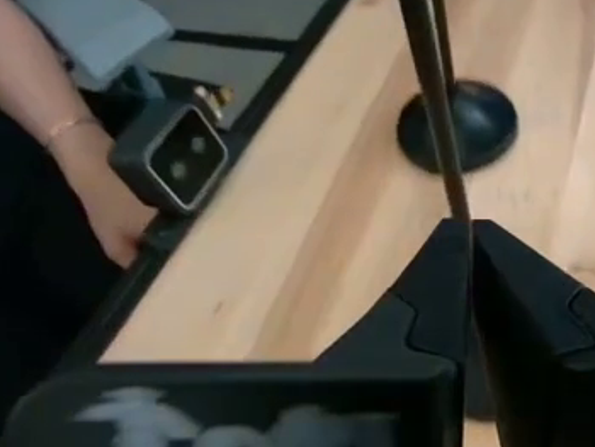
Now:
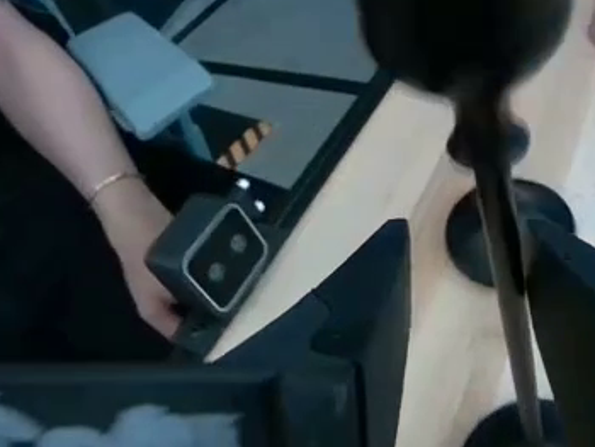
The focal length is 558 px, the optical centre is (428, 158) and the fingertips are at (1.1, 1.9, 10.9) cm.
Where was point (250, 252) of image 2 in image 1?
[210, 154]
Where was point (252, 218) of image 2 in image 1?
[211, 123]
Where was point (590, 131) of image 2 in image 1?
[532, 39]
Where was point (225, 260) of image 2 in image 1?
[186, 160]
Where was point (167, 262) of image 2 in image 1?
[128, 156]
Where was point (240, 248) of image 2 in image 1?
[200, 149]
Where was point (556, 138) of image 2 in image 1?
[501, 46]
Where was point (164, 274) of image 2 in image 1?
[125, 169]
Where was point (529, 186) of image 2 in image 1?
[475, 86]
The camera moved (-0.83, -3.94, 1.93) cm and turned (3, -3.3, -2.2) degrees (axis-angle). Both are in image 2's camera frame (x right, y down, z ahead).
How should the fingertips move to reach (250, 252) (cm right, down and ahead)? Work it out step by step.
Same point in image 1: (210, 154)
Lens distortion: small
With the camera's turn undone = (210, 154) rotated by (-3, 3.3, 2.2) degrees = (246, 175)
Disparity in y = 175 - 252 = -77 px
Pixels from centre = 175 - 158 = 17 px
Depth = (focal length * move down - pixels from centre * move ahead) / disparity = (558 * (-3.94) - 17 * 1.93) / (-77) = (-2198.52 - 32.81) / (-77) = -2231.33 / (-77) = 29.0 cm
Right of the camera = (x - centre x) * depth / focal length = (250 - 428) * 29.0 / 558 = -9.3 cm
Down from the camera = (y - centre y) * depth / focal length = (252 - 158) * 29.0 / 558 = 4.9 cm
Offset = (right, down, depth) - fingertips = (-9.3, 4.9, 29.0) - (1.1, 1.9, 10.9) = (-10.4, 3.0, 18.1) cm
Between the fingers? no
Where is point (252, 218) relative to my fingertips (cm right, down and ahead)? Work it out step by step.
Same point in image 1: (211, 123)
Lens distortion: small
With the camera's turn undone = (211, 123) rotated by (-3, 3.3, 2.2) degrees = (249, 145)
Disparity in y = 145 - 218 = -73 px
Pixels from centre = 145 - 158 = -13 px
Depth = (focal length * move down - pixels from centre * move ahead) / disparity = (558 * (-3.94) - (-13) * 1.93) / (-73) = (-2198.52 - (-25.09)) / (-73) = -2173.43 / (-73) = 29.8 cm
Right of the camera = (x - centre x) * depth / focal length = (252 - 428) * 29.8 / 558 = -9.4 cm
Down from the camera = (y - centre y) * depth / focal length = (218 - 158) * 29.8 / 558 = 3.2 cm
Offset = (right, down, depth) - fingertips = (-9.4, 3.2, 29.8) - (1.1, 1.9, 10.9) = (-10.5, 1.3, 18.9) cm
Between the fingers? no
